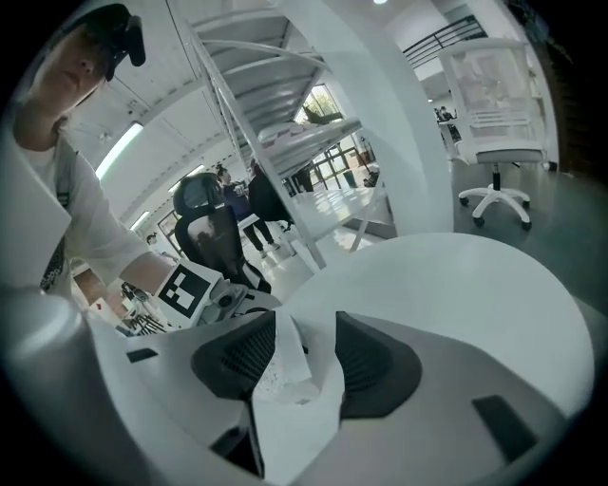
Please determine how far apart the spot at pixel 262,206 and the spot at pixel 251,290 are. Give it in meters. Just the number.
0.405
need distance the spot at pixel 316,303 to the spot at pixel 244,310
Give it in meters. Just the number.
0.146
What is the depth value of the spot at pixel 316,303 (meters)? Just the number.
0.272
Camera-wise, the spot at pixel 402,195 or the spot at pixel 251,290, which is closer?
spot at pixel 251,290
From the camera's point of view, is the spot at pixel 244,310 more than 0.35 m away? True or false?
false
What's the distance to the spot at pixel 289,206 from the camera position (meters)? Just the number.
0.510
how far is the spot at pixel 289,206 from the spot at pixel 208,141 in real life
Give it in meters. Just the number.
3.764
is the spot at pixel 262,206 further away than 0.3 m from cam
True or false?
true
